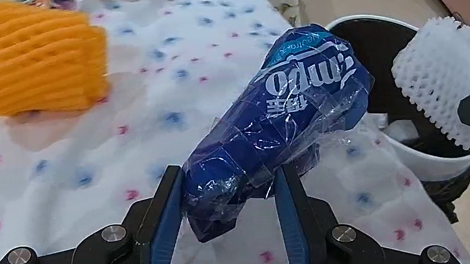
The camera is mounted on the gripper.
Seen from the camera, the blue plastic tissue wrapper lies at a depth of 0.12 m.
The real-world width of the blue plastic tissue wrapper is close to 0.04 m.
